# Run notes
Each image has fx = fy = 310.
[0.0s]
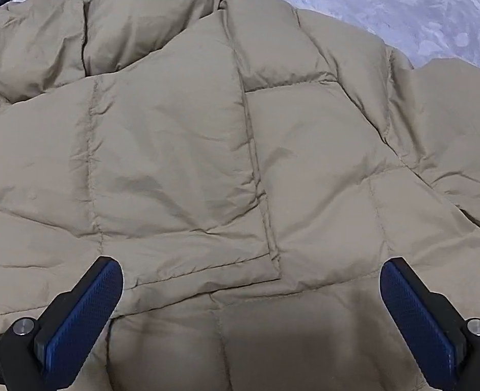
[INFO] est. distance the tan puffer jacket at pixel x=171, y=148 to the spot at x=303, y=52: 0.108 m
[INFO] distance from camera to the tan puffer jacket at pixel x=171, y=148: 0.165 m
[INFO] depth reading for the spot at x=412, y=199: 0.169 m
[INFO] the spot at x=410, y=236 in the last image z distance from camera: 0.162 m
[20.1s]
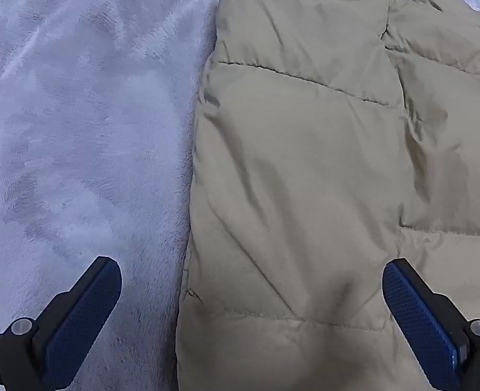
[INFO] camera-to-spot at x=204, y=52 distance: 0.198 m
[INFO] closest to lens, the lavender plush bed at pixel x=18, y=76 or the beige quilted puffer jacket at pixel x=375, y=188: The beige quilted puffer jacket
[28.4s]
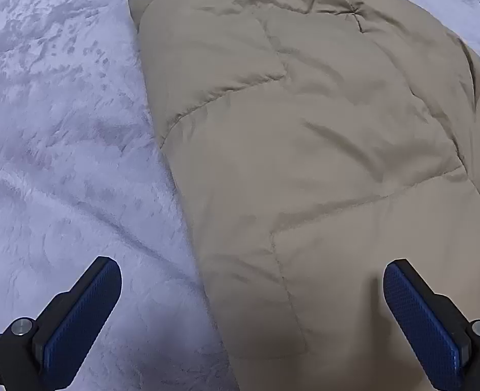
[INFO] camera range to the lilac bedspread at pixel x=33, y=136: 0.218 m
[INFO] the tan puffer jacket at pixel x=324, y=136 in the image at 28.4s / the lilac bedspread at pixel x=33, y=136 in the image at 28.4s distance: 0.226 m
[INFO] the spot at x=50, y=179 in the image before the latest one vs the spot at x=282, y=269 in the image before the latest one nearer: The spot at x=282, y=269 in the image before the latest one
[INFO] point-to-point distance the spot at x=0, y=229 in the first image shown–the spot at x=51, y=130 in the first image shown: 0.071 m
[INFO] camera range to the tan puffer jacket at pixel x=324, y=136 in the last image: 0.144 m
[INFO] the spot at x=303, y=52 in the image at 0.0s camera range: 0.192 m
